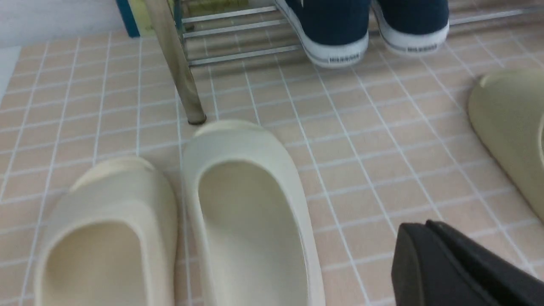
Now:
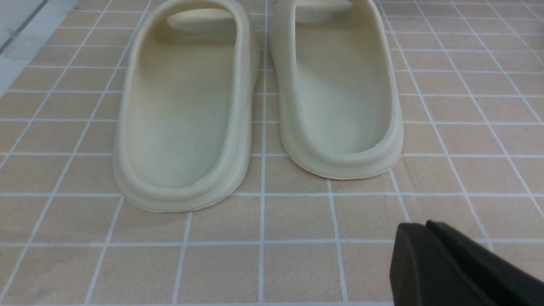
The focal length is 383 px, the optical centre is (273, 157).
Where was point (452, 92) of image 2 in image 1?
[369, 219]
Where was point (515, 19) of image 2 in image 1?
[421, 96]
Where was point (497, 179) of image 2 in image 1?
out of view
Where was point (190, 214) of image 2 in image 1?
out of view
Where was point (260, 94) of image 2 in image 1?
[183, 265]
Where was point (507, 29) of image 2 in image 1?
[414, 112]
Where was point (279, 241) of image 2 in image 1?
out of view
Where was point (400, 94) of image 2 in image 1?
[321, 233]
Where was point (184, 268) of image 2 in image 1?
out of view
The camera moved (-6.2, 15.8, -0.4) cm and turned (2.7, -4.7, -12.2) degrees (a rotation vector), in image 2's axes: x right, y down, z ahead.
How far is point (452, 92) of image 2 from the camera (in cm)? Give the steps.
Match in image 1: (369, 219)
Lens distortion: small
Corrected for the turn = (369, 219) rotated by (-2.7, 4.7, 12.2) degrees = (386, 262)
Shift in y = 262 − 92 = 170 px
Pixels from centre = 262 − 157 = 105 px
Depth = (focal length × move down − pixels from centre × move ahead) ÷ shift = (383 × 15.8 − 105 × (-0.4)) ÷ 170 = (6051.4 − (-42)) ÷ 170 = 6093.4 ÷ 170 = 35.8 cm
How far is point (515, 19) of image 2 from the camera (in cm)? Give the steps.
Match in image 1: (421, 96)
Lens distortion: small
Corrected for the turn = (421, 96) rotated by (-2.7, 4.7, 12.2) degrees = (465, 149)
Shift in y = 149 − 19 = 130 px
Pixels from centre = 149 − 157 = -8 px
Depth = (focal length × move down − pixels from centre × move ahead) ÷ shift = (383 × 15.8 − (-8) × (-0.4)) ÷ 130 = (6051.4 − 3.2) ÷ 130 = 6048.2 ÷ 130 = 46.5 cm
